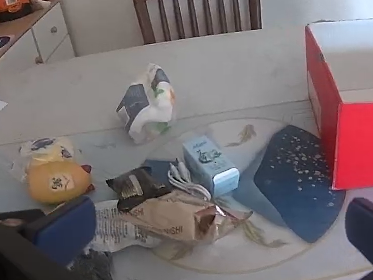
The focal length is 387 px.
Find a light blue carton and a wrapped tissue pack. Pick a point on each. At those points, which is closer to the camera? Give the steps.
Light blue carton: pixel (211, 162), depth ≈ 41.0 cm
Wrapped tissue pack: pixel (148, 103), depth ≈ 48.5 cm
Compare the depths: 41.0 < 48.5
Answer: light blue carton
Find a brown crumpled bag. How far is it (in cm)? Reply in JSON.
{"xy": [179, 219], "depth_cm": 32.2}
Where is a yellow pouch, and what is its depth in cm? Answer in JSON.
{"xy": [58, 180], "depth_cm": 39.7}
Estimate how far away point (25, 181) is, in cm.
41.9
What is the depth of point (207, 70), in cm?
66.5
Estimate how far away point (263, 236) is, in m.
0.35
